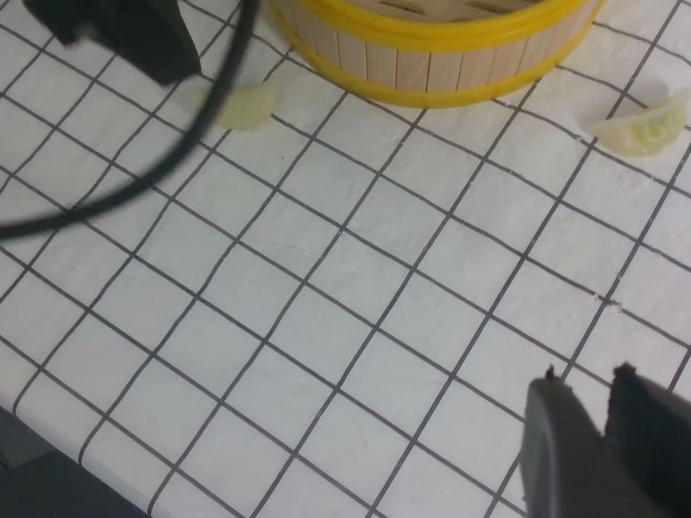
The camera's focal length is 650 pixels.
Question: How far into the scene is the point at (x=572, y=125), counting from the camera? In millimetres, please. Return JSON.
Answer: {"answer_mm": 393}

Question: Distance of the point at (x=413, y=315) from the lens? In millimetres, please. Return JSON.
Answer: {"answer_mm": 363}

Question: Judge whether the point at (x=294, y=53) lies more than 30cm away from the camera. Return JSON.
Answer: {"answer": true}

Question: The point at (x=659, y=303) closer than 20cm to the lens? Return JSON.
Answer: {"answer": false}

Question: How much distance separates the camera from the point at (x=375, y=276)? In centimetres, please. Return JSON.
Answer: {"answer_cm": 37.3}

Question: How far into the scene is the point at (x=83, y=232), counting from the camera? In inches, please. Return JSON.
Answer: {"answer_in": 15.7}

